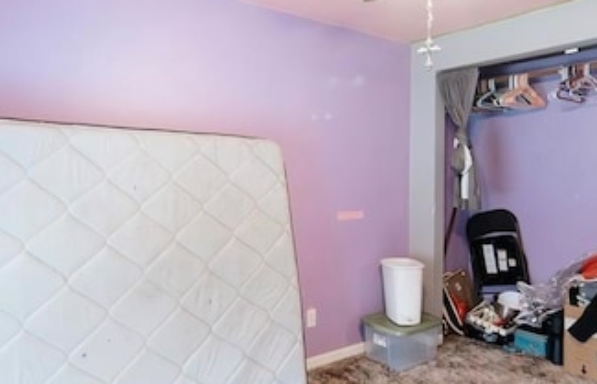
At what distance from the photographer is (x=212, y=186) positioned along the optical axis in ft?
7.69

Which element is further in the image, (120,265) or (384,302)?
(384,302)

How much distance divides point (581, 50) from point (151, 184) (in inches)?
120

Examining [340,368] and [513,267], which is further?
[513,267]

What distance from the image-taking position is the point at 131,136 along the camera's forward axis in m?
2.13

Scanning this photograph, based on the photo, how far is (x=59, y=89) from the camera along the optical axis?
7.44ft

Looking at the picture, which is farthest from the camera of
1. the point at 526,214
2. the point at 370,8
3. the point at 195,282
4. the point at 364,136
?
the point at 526,214

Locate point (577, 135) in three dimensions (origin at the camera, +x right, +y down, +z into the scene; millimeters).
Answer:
(2186, -461, 3823)

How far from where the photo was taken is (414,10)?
3.01 meters

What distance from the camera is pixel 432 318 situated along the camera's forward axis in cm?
353

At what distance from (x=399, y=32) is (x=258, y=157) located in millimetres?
1659

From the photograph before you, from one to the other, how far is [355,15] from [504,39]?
103 centimetres

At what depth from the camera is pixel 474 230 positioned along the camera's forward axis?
14.0 feet

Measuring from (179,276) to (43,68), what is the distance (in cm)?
118

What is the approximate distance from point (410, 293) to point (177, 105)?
1.98 metres

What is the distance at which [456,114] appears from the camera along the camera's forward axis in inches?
149

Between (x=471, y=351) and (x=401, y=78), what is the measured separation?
2.13m

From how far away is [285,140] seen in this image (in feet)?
10.1

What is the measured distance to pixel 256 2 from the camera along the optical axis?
9.36 feet

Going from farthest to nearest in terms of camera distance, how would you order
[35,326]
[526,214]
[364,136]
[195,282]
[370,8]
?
[526,214]
[364,136]
[370,8]
[195,282]
[35,326]

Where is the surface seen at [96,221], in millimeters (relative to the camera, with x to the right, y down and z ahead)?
(-843, 116, 1974)

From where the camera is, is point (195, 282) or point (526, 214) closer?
point (195, 282)

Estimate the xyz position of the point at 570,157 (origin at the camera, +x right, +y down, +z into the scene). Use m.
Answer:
(2.15, -0.29, 3.87)
